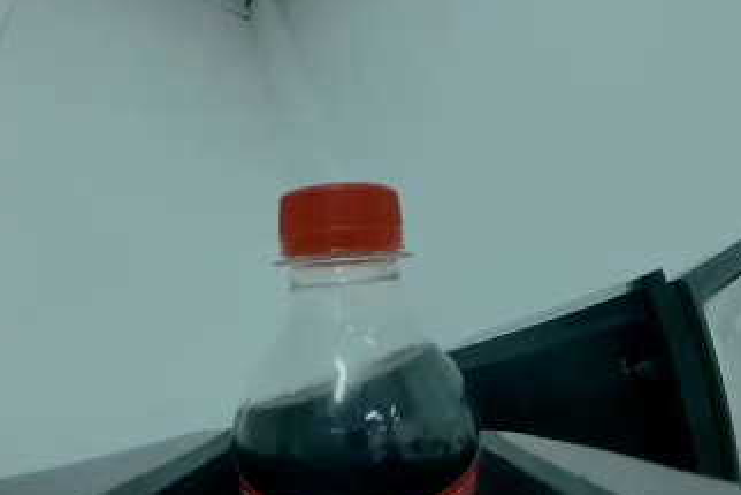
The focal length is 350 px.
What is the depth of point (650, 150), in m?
0.574
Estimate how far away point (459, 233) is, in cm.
85.1
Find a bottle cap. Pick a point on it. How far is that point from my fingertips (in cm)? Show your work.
Where the fingertips would meet: pixel (336, 427), depth ≈ 10.7 cm
Bottle cap: pixel (332, 217), depth ≈ 8.7 cm
Ahead = object depth − fingertip depth = 8.7 − 10.7 = -2.0 cm
Right of the fingertips ≈ 0.1 cm
Down from the fingertips ≈ -6.5 cm
Distance = √(ahead² + right² + down²) = √((-2.0)² + 0.1² + (-6.5)²) = 6.8 cm
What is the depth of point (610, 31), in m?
0.594
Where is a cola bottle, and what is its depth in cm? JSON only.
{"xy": [357, 427], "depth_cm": 8.0}
